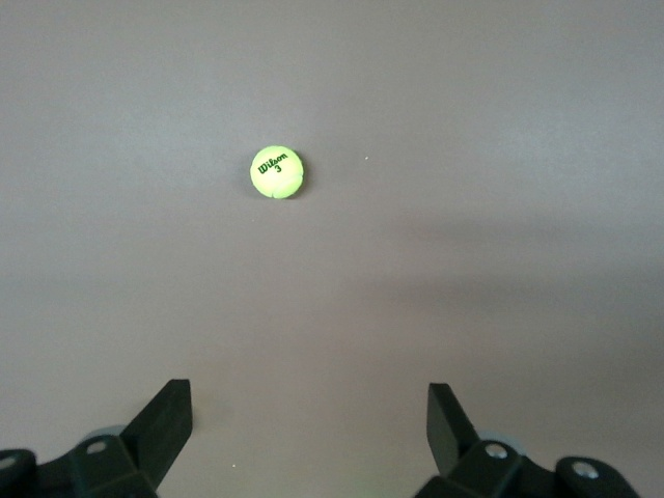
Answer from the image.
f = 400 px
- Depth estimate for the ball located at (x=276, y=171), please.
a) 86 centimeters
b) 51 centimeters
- b)
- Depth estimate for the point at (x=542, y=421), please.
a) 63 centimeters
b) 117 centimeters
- a)
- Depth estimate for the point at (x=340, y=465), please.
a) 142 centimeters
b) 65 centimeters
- b)
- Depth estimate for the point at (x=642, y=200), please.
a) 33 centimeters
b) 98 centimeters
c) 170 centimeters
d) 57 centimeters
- d)
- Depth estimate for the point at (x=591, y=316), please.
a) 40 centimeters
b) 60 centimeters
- b)
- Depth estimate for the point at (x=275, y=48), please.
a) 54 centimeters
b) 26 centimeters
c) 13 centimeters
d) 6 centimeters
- a)
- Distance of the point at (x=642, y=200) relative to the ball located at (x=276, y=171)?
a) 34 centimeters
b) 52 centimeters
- b)
